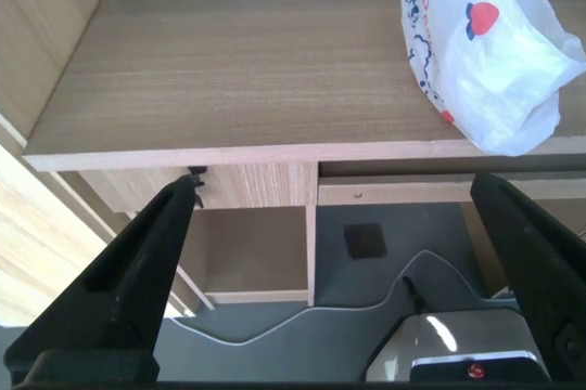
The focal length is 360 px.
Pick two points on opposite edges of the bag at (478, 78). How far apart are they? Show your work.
Physical span: about 14.6 cm
Endpoints: (417, 78), (573, 78)
Apparent span = 573 - 417 = 156 px
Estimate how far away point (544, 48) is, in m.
0.274
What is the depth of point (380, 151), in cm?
39.2
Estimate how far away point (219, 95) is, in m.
0.423
